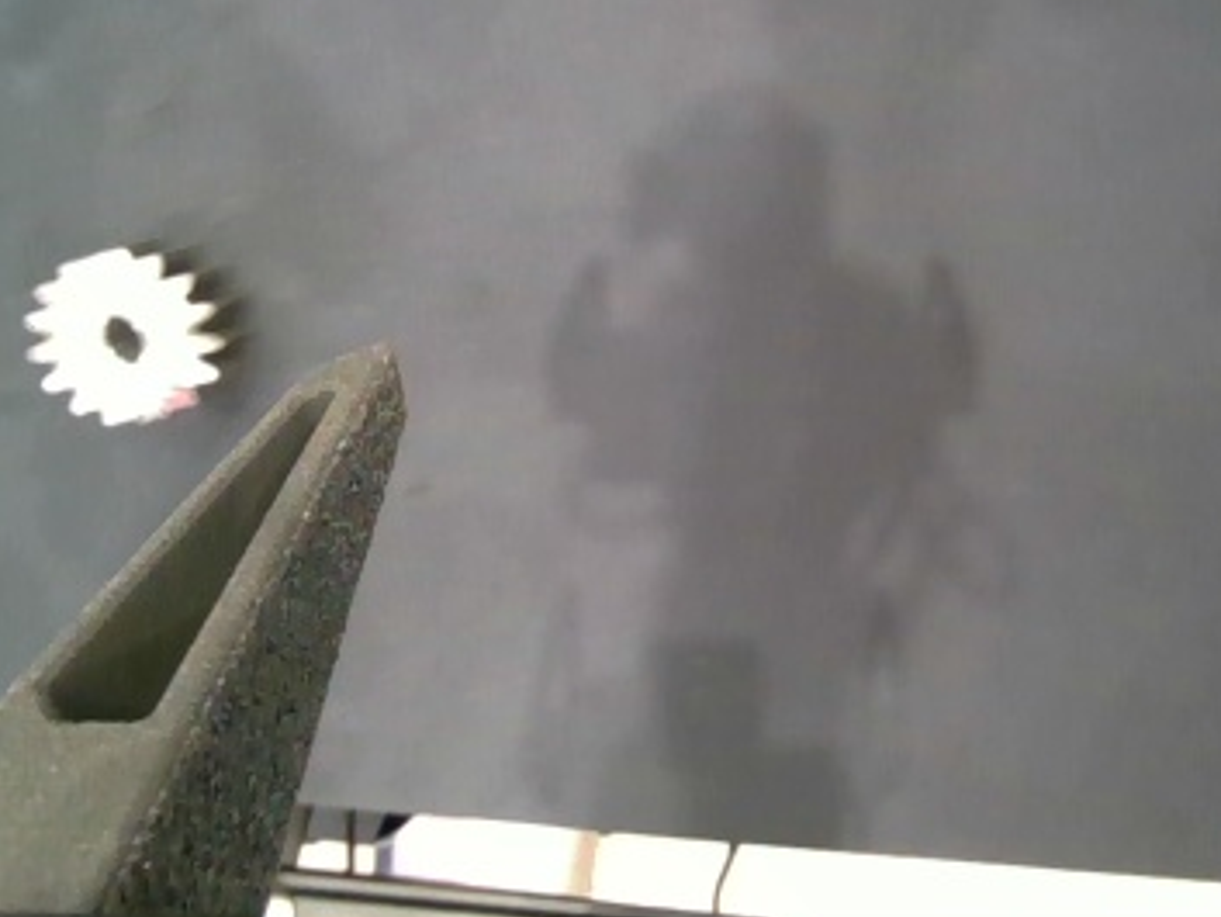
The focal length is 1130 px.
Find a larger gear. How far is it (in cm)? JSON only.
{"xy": [126, 320], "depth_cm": 32.8}
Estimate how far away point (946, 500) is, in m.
0.372
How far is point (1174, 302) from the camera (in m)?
0.356
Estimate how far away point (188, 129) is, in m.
0.334
